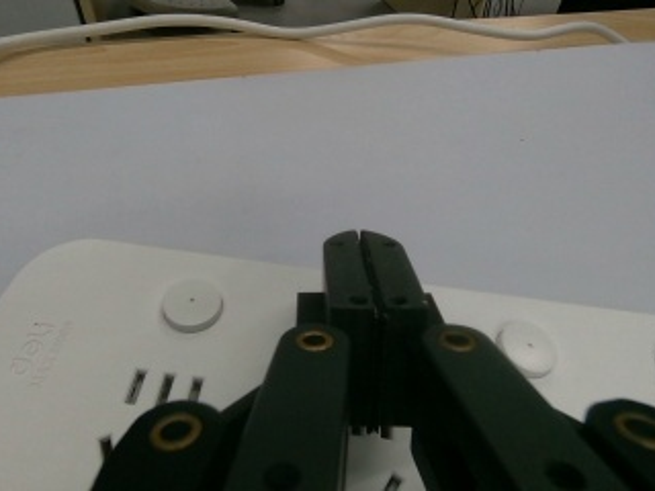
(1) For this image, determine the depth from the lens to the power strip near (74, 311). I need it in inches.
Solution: Looks like 4.1 inches.
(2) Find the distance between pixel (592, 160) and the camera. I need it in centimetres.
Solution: Roughly 22.7 centimetres from the viewpoint.
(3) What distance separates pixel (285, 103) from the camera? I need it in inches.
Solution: Maybe 9.0 inches.
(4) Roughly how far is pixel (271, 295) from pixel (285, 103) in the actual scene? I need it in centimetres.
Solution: ~14.3 centimetres
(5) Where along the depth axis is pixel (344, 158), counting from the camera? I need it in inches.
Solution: It's 8.0 inches away.
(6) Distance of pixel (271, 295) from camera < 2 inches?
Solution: No
